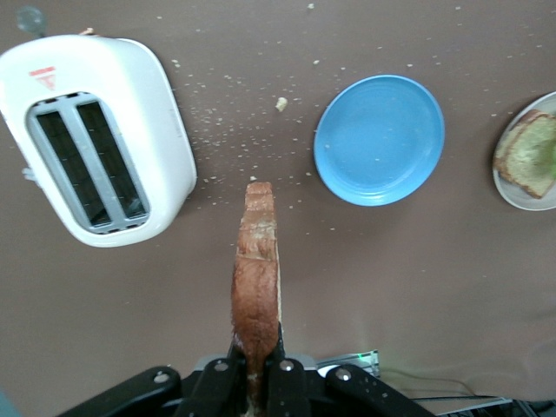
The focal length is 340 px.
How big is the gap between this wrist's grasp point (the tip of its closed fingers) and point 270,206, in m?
0.07

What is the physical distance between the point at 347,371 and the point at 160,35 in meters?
0.48

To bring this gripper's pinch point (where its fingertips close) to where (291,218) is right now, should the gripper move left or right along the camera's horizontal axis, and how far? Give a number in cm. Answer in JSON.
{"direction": "right", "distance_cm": 2.8}

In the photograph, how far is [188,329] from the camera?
2.134 feet

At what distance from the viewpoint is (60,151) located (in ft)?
1.16

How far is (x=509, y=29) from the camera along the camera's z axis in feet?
1.55

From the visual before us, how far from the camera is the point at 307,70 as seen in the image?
0.48 meters

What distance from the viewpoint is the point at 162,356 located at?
674 millimetres

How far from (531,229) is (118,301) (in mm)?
769

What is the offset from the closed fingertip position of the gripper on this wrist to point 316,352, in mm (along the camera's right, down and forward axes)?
(85, 229, 534)

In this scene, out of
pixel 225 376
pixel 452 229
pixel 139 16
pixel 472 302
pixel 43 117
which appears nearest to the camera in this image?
pixel 225 376

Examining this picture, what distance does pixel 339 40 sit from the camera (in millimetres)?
464

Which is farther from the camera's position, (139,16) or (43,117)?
(139,16)

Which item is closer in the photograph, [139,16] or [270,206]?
[270,206]

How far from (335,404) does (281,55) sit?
458mm

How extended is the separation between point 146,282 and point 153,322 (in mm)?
91

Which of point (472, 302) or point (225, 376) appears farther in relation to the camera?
point (472, 302)

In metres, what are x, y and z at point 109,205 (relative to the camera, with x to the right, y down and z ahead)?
(-0.190, -0.008, 0.371)

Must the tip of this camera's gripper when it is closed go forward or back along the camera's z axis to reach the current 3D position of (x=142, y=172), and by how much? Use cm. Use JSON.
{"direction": "forward", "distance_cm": 19.1}

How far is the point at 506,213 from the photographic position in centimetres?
59.4

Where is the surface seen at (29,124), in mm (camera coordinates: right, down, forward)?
(-250, -87, 331)

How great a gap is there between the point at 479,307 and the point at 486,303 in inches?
0.63

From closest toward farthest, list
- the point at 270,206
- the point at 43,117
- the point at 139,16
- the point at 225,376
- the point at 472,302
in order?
the point at 225,376 < the point at 270,206 < the point at 43,117 < the point at 139,16 < the point at 472,302

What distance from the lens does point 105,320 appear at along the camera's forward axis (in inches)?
24.71

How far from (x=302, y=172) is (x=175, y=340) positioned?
16.38 inches

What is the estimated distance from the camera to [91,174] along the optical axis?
35.6 centimetres

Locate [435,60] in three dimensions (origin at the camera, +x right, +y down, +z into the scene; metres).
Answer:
(0.224, -0.220, 0.484)
